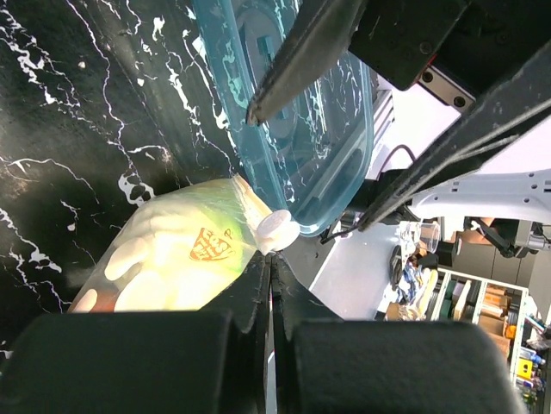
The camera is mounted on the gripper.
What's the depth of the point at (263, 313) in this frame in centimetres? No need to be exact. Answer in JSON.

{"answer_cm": 8}

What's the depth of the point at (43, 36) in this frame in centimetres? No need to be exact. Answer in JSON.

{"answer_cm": 23}

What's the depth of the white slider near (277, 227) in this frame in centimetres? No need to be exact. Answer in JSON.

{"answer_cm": 13}

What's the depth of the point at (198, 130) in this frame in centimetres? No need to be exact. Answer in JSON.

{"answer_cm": 35}

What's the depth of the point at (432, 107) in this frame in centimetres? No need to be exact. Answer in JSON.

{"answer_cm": 76}

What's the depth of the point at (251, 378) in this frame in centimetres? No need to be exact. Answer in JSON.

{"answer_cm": 6}

